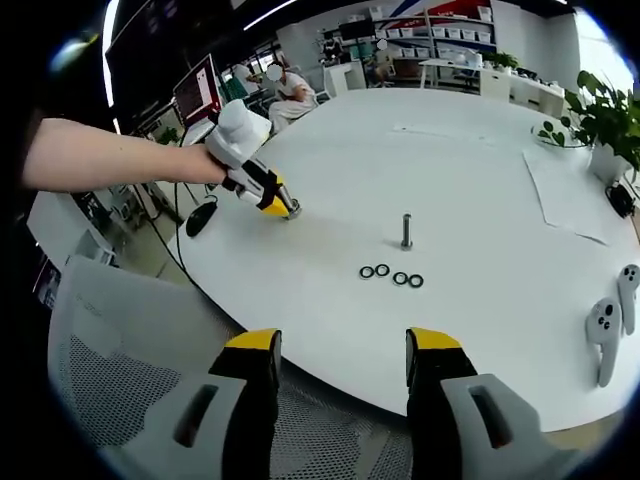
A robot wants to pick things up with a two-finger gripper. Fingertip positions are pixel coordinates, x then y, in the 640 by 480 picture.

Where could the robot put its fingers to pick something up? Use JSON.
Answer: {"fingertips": [[390, 238], [422, 228]]}

